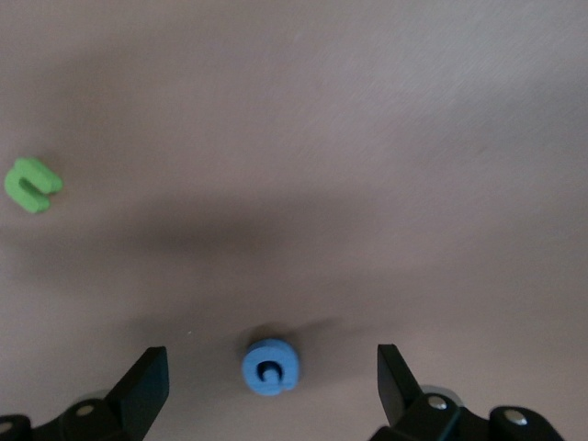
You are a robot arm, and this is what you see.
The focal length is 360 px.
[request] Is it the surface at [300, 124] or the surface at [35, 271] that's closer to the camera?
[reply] the surface at [300, 124]
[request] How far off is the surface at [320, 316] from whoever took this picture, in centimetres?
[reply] 19.9 centimetres
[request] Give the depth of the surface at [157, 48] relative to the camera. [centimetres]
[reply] 17.9 centimetres
